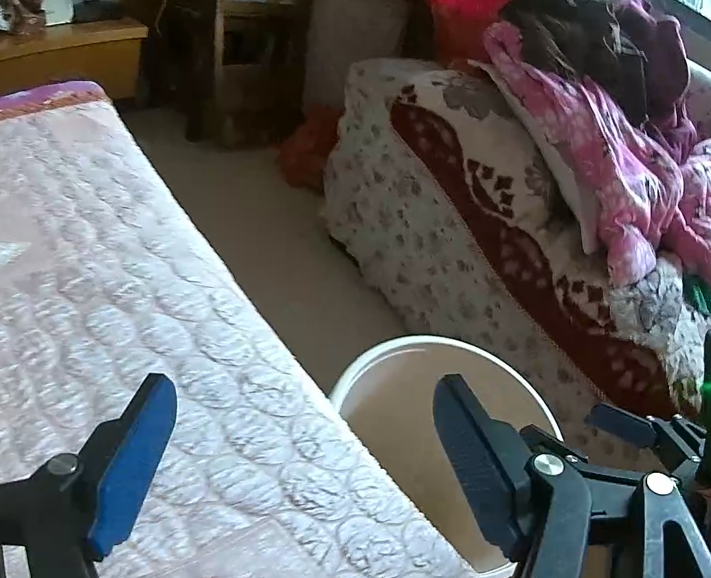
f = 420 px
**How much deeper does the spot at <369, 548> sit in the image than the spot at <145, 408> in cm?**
10.7 centimetres

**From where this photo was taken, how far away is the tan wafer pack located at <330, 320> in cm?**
Not in this picture

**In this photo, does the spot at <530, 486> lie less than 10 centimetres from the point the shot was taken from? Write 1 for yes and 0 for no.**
1

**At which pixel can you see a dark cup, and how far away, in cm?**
Dark cup not found

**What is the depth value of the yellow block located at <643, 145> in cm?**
Not visible

